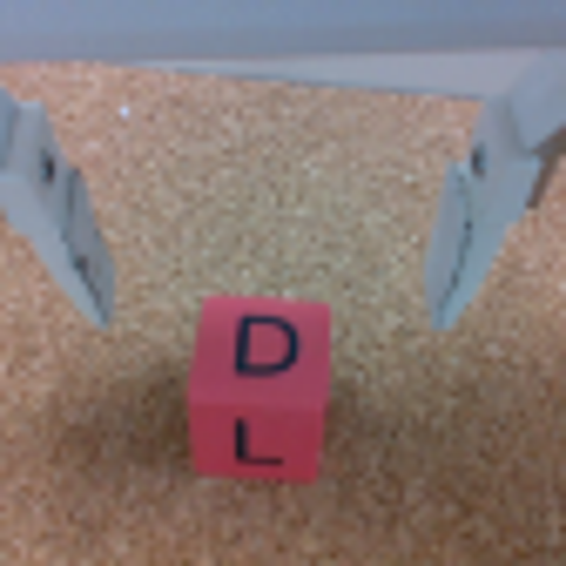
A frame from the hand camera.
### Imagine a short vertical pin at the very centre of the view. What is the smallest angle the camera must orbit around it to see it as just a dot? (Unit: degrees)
43°

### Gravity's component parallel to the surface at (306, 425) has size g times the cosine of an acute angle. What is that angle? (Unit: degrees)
1°

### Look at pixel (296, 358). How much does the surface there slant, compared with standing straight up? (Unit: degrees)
87°

